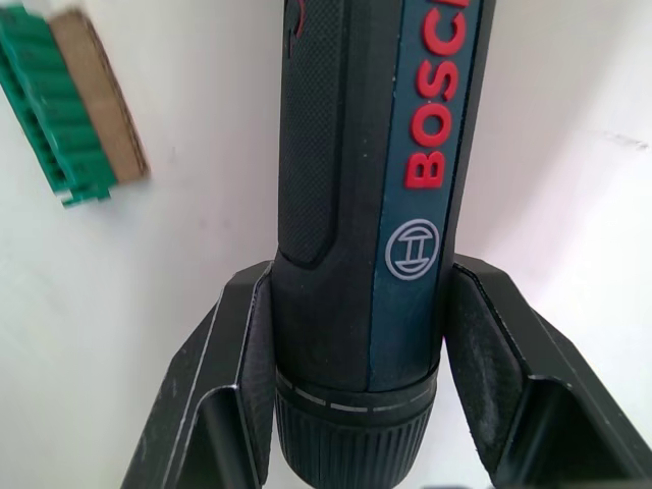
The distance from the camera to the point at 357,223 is 6.7 centimeters.
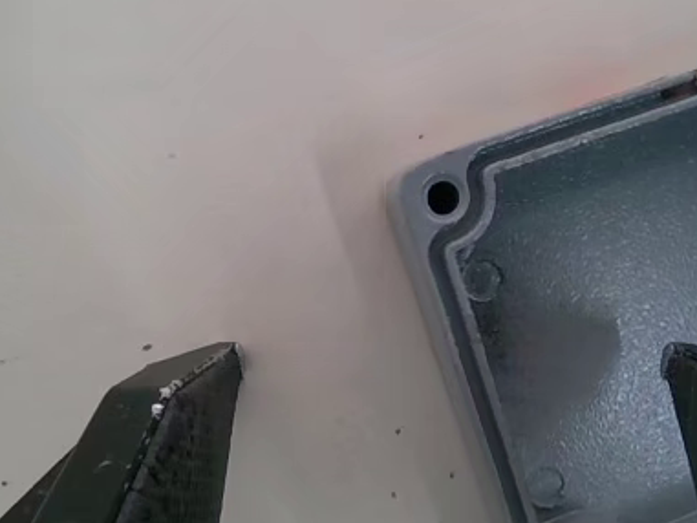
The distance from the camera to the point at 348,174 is 10.3 centimeters.
